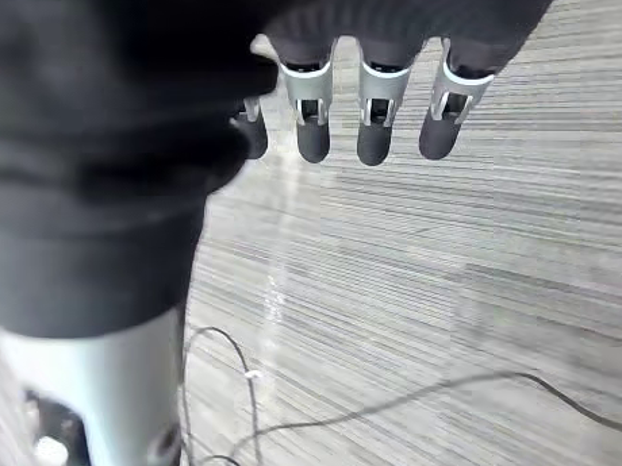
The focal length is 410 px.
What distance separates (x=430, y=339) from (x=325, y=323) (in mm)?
204

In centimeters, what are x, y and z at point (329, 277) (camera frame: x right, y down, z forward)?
(3.3, 8.1, 74.6)

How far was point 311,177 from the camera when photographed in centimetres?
77.0

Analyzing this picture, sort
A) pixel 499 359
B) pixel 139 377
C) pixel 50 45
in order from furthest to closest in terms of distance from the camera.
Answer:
pixel 499 359 → pixel 139 377 → pixel 50 45

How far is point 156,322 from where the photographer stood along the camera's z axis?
67 millimetres

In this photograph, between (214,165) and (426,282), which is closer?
(214,165)

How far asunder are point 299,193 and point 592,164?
1.535ft

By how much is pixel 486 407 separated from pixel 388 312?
0.621 ft

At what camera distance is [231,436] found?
2.943 feet

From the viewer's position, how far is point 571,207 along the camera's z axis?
0.508 meters

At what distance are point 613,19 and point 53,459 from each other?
634 mm

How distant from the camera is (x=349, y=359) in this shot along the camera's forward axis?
719mm

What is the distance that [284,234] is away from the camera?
2.664 ft

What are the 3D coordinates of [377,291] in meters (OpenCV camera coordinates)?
(0.111, 0.097, 0.681)

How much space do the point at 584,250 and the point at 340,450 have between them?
1.691 ft

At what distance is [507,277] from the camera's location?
1.809 feet

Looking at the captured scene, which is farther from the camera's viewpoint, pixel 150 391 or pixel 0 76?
pixel 150 391

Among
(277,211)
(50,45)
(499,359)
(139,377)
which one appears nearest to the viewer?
(50,45)

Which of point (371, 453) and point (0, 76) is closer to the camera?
point (0, 76)

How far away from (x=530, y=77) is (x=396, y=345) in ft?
1.404

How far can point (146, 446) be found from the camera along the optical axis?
7.5 centimetres

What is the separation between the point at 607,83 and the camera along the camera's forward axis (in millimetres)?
478

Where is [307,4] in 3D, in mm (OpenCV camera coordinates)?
(-1, -34, 60)
